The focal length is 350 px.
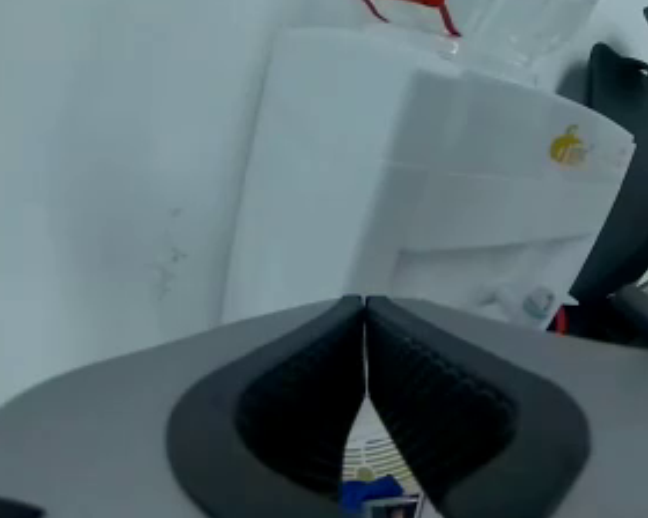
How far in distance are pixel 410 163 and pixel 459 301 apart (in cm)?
18.7

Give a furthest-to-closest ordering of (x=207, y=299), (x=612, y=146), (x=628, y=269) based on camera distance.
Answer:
(x=628, y=269) → (x=207, y=299) → (x=612, y=146)

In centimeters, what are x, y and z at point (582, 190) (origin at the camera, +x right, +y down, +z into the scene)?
(19.8, -3.9, 22.7)

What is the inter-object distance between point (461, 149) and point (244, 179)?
0.312 meters

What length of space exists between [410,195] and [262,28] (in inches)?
10.97

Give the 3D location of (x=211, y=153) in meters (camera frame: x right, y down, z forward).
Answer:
(-0.132, -0.115, 0.384)

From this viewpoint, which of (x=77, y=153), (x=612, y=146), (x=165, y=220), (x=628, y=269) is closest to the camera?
(x=612, y=146)

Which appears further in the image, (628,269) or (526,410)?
(628,269)

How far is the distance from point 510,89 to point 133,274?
47.9cm

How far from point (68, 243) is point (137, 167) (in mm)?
142

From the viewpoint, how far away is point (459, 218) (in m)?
0.185

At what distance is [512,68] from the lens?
225mm

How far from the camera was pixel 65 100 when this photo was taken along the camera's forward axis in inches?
11.71

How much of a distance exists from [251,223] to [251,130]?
10.7 cm

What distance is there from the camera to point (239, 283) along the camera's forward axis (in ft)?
1.440

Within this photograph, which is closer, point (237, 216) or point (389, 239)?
point (389, 239)

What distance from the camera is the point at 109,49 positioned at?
0.917 ft

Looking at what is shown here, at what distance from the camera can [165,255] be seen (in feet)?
1.486

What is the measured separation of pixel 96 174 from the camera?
1.173ft

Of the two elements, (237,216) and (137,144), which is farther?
(237,216)

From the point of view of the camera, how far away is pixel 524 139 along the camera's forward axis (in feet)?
0.553

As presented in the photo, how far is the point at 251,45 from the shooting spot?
318mm

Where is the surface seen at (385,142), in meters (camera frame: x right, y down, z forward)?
(0.027, -0.051, 0.147)
